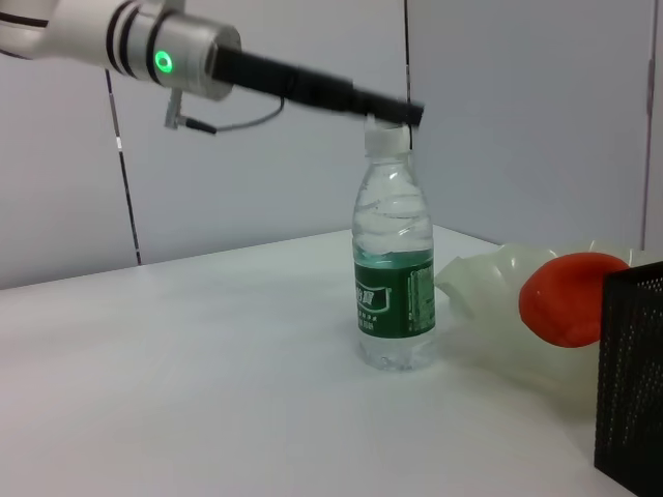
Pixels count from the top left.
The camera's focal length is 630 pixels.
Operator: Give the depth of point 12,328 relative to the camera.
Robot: 61.6 cm
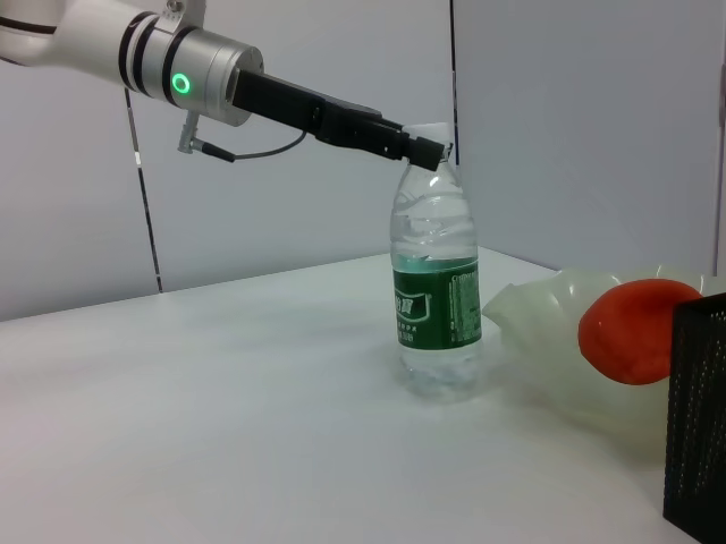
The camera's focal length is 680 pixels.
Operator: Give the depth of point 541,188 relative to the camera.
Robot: 77.3 cm
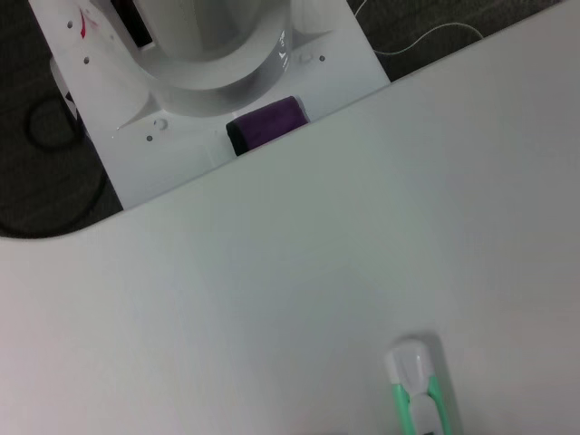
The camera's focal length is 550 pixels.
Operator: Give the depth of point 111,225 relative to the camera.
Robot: 20.6 cm
